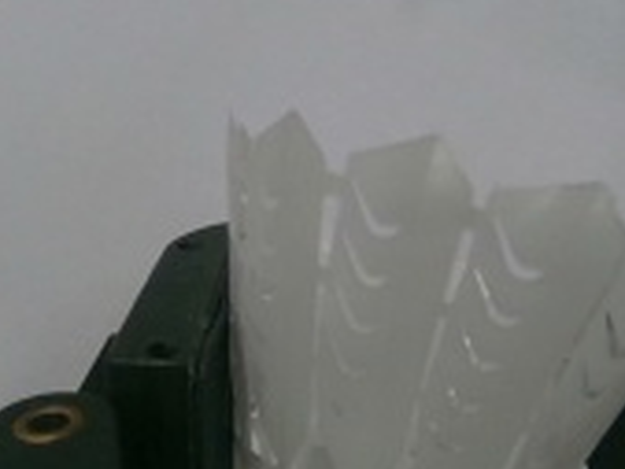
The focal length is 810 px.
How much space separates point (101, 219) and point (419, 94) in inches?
2.95

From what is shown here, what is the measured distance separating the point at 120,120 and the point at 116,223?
0.090 ft

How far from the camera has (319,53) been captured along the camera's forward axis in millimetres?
188

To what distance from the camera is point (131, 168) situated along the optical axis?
0.176 metres

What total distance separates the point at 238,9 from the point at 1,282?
0.281ft

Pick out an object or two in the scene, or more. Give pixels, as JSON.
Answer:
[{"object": "feather skirt", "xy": [423, 352]}]

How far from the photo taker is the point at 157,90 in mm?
187

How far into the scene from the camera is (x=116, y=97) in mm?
187

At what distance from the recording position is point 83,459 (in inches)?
2.55

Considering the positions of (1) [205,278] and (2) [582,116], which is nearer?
(1) [205,278]

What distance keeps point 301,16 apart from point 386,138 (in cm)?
4.2

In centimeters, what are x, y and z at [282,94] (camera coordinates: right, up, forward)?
(-0.7, 3.2, 18.3)

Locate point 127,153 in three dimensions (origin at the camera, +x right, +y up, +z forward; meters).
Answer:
(-0.041, 0.018, 0.179)

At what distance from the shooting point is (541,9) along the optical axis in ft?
0.620

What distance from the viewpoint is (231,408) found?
87 mm

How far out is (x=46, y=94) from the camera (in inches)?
7.45
